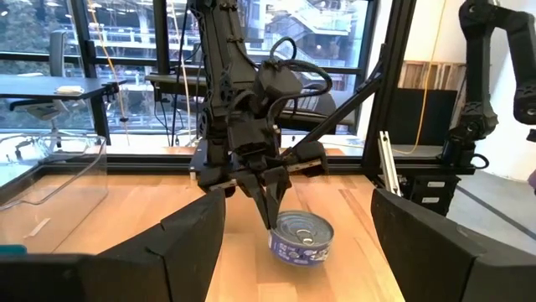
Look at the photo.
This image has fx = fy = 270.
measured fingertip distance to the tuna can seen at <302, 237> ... 11 inches.
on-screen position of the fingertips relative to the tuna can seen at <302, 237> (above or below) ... Above.
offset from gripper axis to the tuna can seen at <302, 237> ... 1 inch to the right, 7 inches down.
